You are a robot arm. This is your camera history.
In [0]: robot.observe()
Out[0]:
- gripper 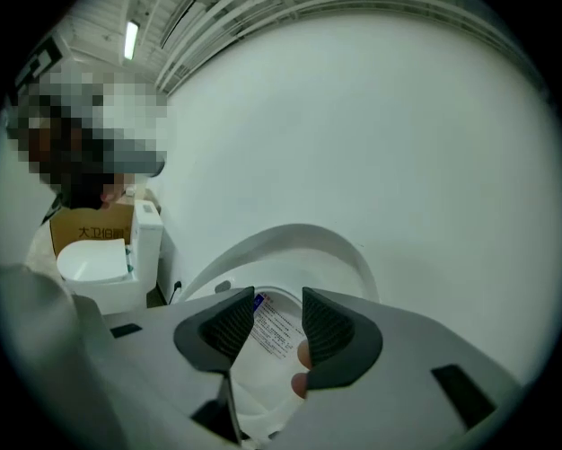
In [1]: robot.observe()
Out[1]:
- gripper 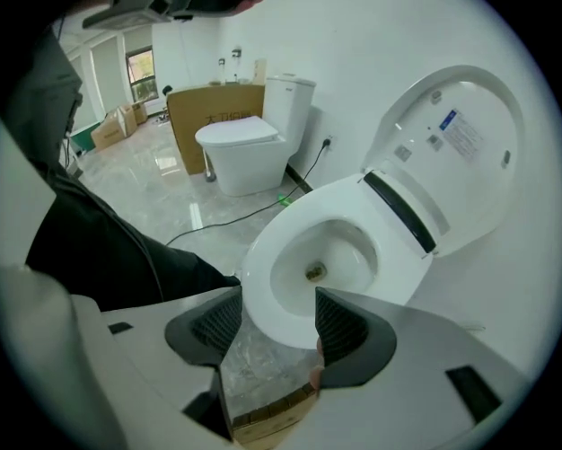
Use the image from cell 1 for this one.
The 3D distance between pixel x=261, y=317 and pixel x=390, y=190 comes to 46 centimetres.
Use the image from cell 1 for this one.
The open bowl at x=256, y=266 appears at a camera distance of 27 centimetres.
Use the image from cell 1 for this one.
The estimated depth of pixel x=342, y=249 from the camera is 49 centimetres.
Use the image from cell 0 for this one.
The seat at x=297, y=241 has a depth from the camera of 26 centimetres.
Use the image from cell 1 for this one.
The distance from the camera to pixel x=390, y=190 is 32 centimetres.
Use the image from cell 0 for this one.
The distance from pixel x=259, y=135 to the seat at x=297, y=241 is 36 centimetres.
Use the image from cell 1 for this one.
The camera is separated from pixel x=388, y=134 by 31 centimetres.
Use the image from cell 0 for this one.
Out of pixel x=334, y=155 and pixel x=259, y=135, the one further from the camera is pixel x=259, y=135.
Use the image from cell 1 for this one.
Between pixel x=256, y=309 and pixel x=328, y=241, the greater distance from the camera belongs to pixel x=328, y=241.
